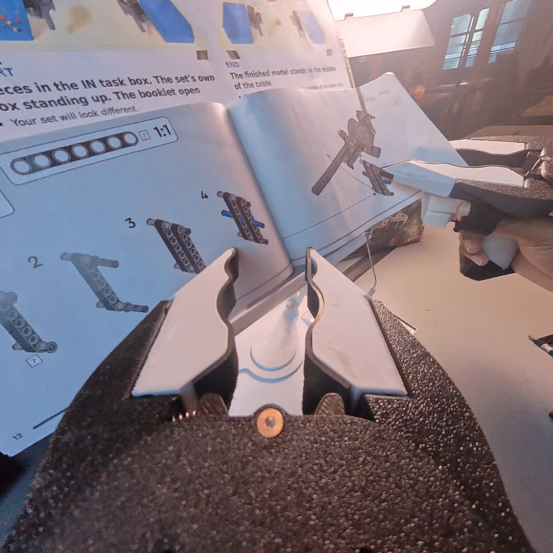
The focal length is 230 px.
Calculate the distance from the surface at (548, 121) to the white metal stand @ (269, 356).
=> Roughly 2690 mm in a straight line.
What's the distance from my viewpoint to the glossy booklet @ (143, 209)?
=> Somewhere near 128 mm.
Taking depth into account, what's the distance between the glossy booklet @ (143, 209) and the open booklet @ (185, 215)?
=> Estimated: 22 mm.
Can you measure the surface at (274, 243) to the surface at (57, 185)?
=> Roughly 122 mm.
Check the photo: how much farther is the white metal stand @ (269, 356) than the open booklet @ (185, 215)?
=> 170 mm, approximately.
